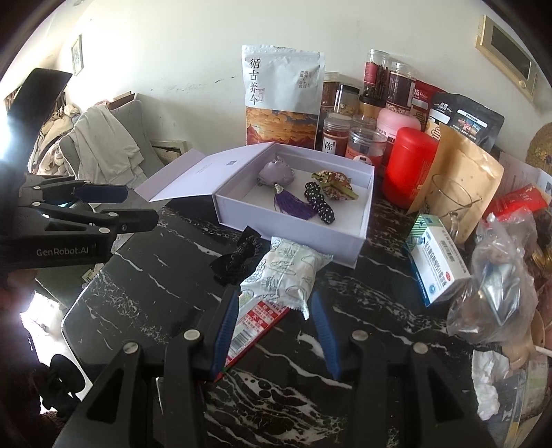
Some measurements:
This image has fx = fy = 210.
Prompt: The black scrunchie near (238, 258) is further than the point at (234, 363) by how much in inches? Use a full sentence.
Response: The camera's distance to the black scrunchie near (238, 258) is greater than its distance to the point at (234, 363) by 3.2 in.

Prompt: How far is the red-white sachet near (255, 327) from where the picture was taken in inches? Use a full sentence.
Response: The red-white sachet near (255, 327) has a depth from the camera of 8.8 in.

Prompt: Let me know whether the medicine box near (438, 261) is farther from the camera than 6.7 in.
Response: Yes.

Prompt: Straight-line distance, the point at (176, 390) to the red-white sachet near (255, 327) in inches? Use a full sentence.
Response: The actual distance between the point at (176, 390) and the red-white sachet near (255, 327) is close to 7.3 in.

Prompt: Please tell me the depth of the purple tassel near (277, 172) as seen from the camera. (Unit: inches) Use a full sentence.
Response: The distance from the camera to the purple tassel near (277, 172) is 14.9 in.

Prompt: What depth would a depth sensor at the camera report for the white-green packet near (289, 272) in inches? Use a full sentence.
Response: Relative to the camera, the white-green packet near (289, 272) sits at a depth of 9.1 in.

